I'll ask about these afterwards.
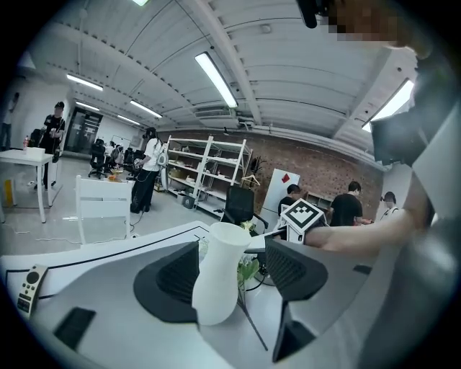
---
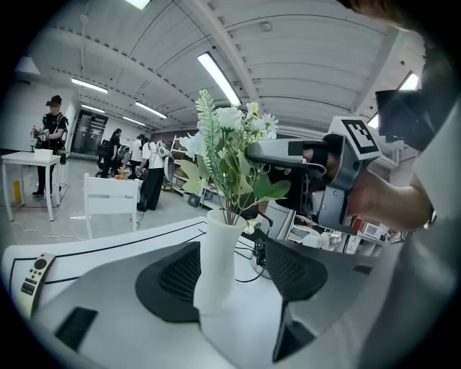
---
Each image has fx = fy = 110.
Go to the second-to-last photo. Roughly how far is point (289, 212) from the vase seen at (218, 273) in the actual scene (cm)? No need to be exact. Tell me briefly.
Around 19 cm.
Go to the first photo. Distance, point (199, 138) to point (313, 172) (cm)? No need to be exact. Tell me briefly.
Roughly 372 cm.
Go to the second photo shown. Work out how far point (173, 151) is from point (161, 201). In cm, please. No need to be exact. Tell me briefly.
Close to 210 cm.
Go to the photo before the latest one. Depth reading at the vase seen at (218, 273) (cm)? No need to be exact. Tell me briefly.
Approximately 13 cm.
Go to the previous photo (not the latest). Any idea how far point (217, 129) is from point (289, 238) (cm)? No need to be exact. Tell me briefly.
Around 377 cm.
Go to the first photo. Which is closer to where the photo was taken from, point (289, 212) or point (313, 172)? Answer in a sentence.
It's point (289, 212).
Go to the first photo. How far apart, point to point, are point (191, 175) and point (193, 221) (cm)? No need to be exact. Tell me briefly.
Best guess: 179 cm.
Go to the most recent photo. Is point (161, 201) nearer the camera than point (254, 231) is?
No
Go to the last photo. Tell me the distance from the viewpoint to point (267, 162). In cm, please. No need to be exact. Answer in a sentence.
Its depth is about 14 cm.
